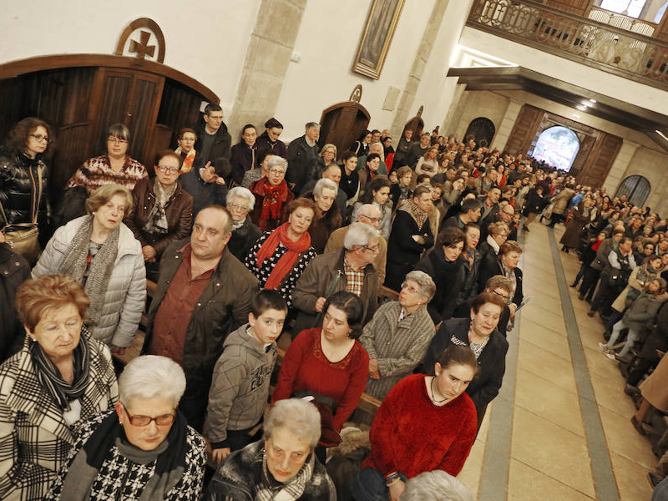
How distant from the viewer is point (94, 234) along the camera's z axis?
10.7 ft

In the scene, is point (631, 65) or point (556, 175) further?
point (556, 175)

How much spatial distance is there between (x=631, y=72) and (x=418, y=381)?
17244 millimetres

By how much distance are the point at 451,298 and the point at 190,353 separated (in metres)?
2.70

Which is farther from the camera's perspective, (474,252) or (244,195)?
(474,252)

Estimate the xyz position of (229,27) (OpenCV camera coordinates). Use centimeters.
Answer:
(-128, -273, 631)

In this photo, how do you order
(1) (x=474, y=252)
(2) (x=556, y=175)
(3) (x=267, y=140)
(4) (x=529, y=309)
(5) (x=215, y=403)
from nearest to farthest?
(5) (x=215, y=403) → (1) (x=474, y=252) → (3) (x=267, y=140) → (4) (x=529, y=309) → (2) (x=556, y=175)

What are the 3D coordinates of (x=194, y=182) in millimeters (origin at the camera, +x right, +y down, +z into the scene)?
(-1332, -649, 4933)

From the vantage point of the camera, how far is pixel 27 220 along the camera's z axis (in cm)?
396

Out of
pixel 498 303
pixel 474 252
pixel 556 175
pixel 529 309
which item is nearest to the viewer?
pixel 498 303

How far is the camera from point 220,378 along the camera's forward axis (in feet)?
9.32

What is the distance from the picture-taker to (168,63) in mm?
5618

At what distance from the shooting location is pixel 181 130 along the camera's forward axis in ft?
17.8

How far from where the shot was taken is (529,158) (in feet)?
90.0

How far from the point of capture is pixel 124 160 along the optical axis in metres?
4.58

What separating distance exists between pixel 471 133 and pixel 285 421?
90.4ft

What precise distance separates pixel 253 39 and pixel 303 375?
5097 millimetres

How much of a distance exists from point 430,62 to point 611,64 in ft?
19.9

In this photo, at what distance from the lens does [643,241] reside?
10941 mm

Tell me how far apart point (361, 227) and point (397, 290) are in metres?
1.88

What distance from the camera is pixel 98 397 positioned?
2.60m

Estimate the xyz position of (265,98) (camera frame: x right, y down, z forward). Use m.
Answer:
(-0.99, -2.20, 7.44)
